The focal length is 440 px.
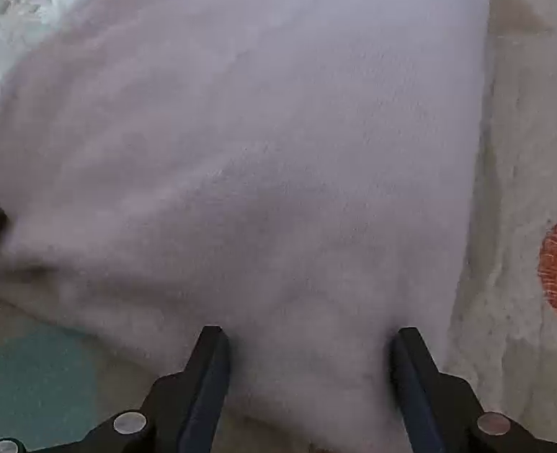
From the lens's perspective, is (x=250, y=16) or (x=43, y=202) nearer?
(x=43, y=202)

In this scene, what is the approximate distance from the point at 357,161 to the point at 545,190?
0.103m

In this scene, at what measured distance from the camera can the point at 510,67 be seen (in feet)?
0.684

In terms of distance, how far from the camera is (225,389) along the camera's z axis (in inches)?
4.18

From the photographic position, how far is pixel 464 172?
0.134 meters

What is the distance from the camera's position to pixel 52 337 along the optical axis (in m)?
0.149

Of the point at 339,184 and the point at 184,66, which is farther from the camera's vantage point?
the point at 184,66

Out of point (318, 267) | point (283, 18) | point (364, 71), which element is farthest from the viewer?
point (283, 18)

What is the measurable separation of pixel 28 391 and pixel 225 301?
0.299 ft

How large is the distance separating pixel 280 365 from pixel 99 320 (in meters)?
0.063

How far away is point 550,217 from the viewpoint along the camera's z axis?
6.37 inches

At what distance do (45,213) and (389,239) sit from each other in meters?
0.115

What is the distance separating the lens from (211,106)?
0.141 metres

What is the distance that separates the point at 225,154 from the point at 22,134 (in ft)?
0.307

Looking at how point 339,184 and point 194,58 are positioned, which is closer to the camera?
point 339,184

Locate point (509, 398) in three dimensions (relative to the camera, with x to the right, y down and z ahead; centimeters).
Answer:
(7.7, 5.8, 12.6)

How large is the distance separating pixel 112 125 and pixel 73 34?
0.067 m

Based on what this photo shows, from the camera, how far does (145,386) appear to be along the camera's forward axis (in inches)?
5.44

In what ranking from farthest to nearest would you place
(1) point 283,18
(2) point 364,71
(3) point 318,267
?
(1) point 283,18, (2) point 364,71, (3) point 318,267

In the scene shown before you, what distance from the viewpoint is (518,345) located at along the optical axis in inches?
5.36

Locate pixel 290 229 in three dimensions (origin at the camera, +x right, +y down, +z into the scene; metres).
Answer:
(0.003, 0.001, 0.121)

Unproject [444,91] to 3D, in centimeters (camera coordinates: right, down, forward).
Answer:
(5.8, -4.7, 14.2)

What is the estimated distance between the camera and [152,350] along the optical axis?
0.128 meters
